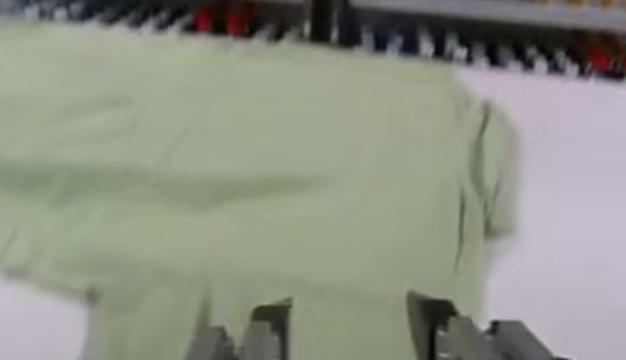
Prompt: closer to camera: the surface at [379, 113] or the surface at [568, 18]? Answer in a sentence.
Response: The nearer to the camera, of the surface at [379, 113] and the surface at [568, 18], is the surface at [379, 113].

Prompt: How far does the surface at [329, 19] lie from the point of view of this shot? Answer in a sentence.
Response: Relative to the camera, the surface at [329, 19] sits at a depth of 129.5 cm.

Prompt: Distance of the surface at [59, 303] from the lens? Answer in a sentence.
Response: The distance between the lens and the surface at [59, 303] is 30.6 cm.

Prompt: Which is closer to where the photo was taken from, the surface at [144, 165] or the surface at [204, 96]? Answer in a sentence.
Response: Looking at the surface at [144, 165] and the surface at [204, 96], what sits nearer the lens is the surface at [144, 165].

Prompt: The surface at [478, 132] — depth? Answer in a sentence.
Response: Along the camera's viewing axis, the surface at [478, 132] is 50.8 cm out.

